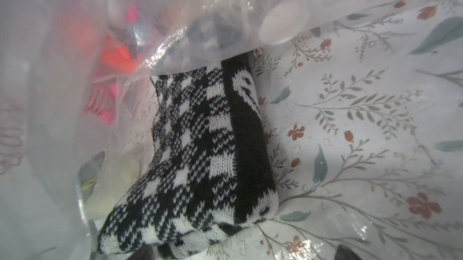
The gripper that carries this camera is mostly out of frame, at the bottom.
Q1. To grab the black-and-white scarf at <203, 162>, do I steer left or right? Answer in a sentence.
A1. The black-and-white scarf at <203, 162> is positioned to the gripper's left.

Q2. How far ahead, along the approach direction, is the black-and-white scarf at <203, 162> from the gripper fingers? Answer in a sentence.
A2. Moving straight along its axis, the tool tip reaches the level of the black-and-white scarf at <203, 162> after 80 mm.

